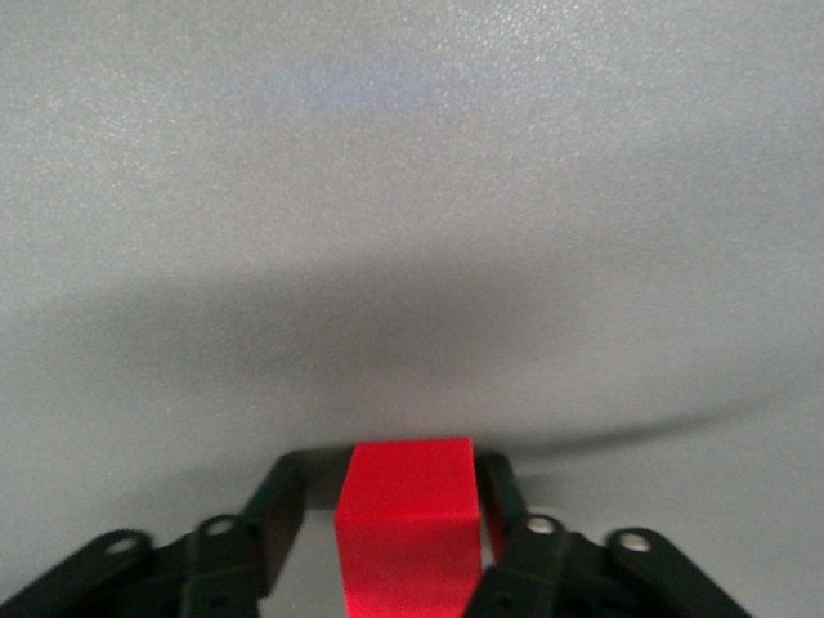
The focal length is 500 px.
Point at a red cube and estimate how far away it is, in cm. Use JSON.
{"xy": [407, 518], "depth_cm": 11.7}
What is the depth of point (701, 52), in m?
0.121
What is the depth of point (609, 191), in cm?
13.0
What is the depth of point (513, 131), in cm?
12.7
